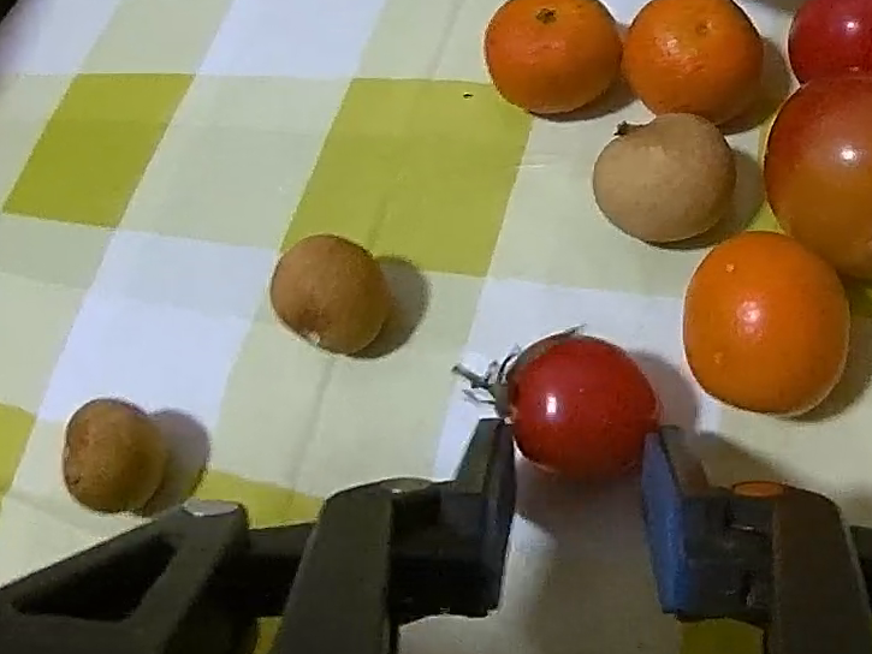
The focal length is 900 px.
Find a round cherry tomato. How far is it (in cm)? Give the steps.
Position in the image: (581, 409)
Edge pixels: (504, 406), (657, 406)
Size in pixels = 657 - 504 = 153 px
Actual size ≈ 2.5 cm
Depth = focal length · actual size / size in pixels = 900 · 2.5 / 153 = 14.7 cm
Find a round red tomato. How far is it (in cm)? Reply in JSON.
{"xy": [849, 23], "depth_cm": 18.0}
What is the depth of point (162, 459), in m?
0.18
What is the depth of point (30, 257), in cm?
22.6
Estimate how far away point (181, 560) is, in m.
0.08
